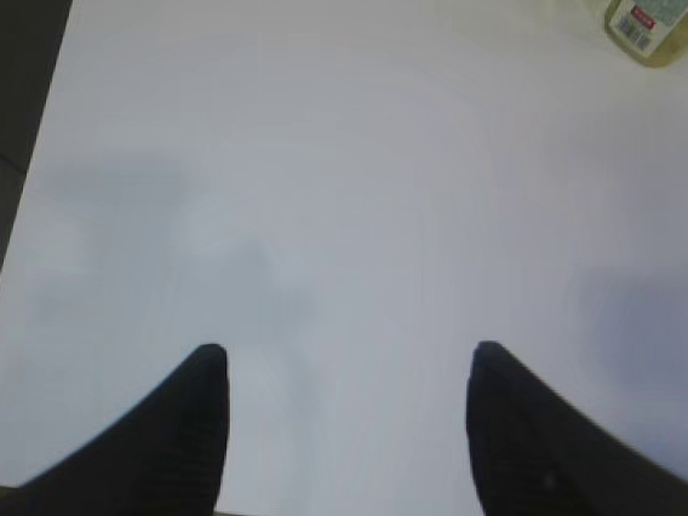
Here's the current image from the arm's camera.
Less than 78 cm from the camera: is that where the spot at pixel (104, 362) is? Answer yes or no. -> yes
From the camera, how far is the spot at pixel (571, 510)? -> approx. 7.3 cm
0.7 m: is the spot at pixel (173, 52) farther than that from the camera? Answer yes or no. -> no
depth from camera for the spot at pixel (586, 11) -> approx. 42.6 cm
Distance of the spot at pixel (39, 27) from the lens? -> approx. 86.0 cm
